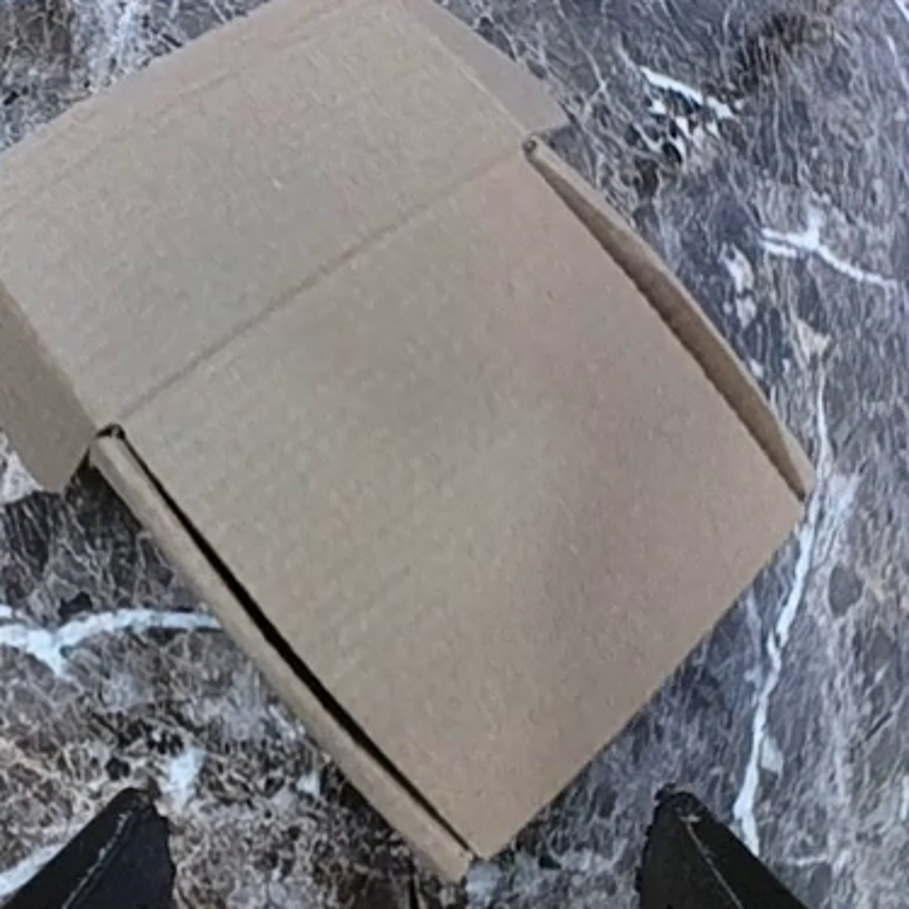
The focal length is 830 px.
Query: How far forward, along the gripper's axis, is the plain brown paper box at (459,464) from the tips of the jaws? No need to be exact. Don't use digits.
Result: three inches
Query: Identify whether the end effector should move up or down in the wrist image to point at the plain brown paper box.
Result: up
